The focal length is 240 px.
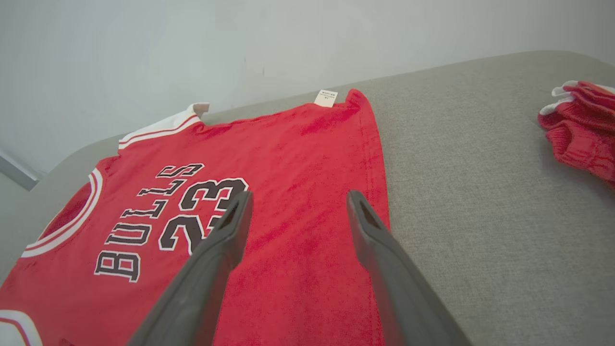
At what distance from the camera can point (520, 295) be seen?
13.9 cm

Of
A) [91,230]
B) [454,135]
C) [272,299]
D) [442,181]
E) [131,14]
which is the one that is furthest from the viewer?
[131,14]

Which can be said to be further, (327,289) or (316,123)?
(316,123)

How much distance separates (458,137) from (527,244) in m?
0.114

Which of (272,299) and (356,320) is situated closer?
(356,320)

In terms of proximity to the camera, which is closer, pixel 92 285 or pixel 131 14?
pixel 92 285

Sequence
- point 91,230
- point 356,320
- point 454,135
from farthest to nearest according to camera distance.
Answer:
point 91,230 > point 454,135 > point 356,320

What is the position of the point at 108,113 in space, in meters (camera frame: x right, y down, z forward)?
(-0.574, -0.171, 0.667)

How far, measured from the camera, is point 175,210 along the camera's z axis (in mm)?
253

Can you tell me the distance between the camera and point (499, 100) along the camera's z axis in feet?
0.857

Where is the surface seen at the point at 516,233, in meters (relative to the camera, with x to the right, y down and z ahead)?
(0.147, 0.043, 0.161)

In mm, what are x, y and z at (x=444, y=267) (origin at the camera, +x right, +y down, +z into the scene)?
(93, 65, 159)

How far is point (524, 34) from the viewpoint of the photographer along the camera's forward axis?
44.8cm

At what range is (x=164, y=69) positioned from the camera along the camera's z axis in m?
0.566

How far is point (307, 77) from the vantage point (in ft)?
1.810

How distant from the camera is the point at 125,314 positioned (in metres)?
0.194

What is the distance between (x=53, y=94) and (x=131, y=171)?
2.016 ft

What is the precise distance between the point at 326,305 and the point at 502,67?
0.387 metres

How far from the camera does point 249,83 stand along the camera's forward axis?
576mm

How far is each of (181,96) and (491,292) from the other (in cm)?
70.1

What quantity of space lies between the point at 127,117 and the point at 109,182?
474mm

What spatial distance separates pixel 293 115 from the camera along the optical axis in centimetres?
31.8

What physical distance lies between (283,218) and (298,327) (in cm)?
8.4
